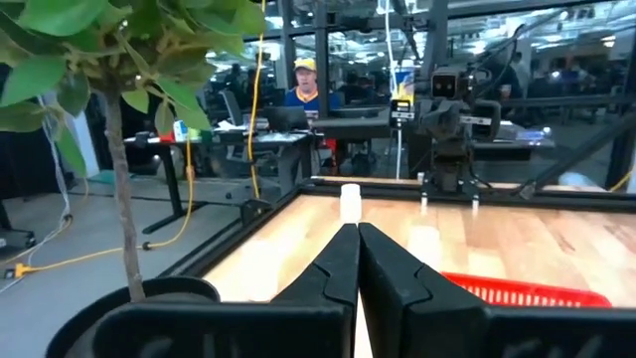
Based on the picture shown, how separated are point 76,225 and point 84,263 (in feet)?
2.715

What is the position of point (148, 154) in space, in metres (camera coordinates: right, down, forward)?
(-2.004, -0.317, 3.718)

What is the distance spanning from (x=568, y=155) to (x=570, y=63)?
3207 mm

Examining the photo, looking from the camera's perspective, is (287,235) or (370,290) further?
(287,235)

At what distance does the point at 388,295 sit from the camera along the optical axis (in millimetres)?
68

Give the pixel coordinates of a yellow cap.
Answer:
(305, 63)

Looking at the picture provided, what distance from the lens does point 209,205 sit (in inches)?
116.01

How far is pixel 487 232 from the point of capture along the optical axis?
1.832 ft

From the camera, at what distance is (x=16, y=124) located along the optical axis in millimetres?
175

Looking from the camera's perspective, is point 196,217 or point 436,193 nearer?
point 436,193

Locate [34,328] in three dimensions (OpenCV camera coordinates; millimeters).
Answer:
(-1347, 689, 1499)

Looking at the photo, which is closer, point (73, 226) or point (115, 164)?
point (115, 164)

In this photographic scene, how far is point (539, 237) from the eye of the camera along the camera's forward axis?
529 mm

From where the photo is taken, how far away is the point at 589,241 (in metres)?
0.510

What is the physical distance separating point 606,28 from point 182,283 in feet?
13.258

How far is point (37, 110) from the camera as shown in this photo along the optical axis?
0.176 meters

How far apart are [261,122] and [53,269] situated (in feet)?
5.321

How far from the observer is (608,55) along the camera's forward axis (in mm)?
2912
